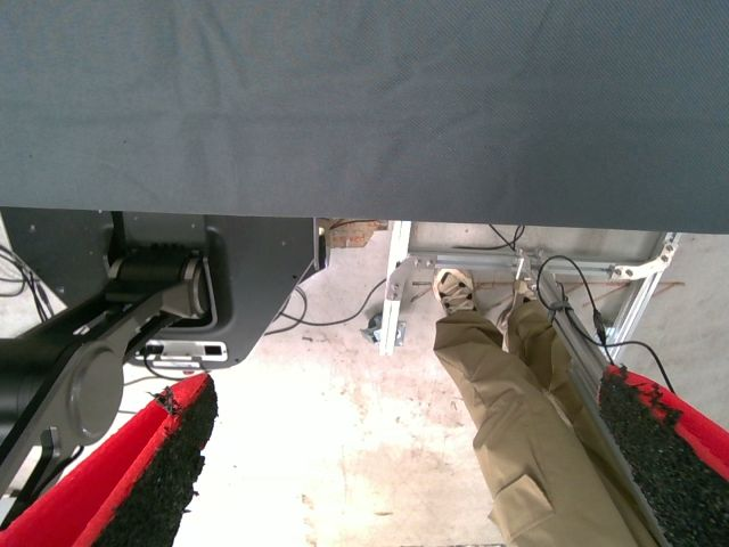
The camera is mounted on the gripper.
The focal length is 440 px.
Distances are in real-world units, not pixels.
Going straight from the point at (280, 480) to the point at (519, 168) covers one hundred ninety-nine centimetres.
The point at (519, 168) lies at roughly twenty-four centimetres from the camera.
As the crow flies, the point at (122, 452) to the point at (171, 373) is one hundred twenty-five centimetres.
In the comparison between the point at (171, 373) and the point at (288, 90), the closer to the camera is the point at (288, 90).
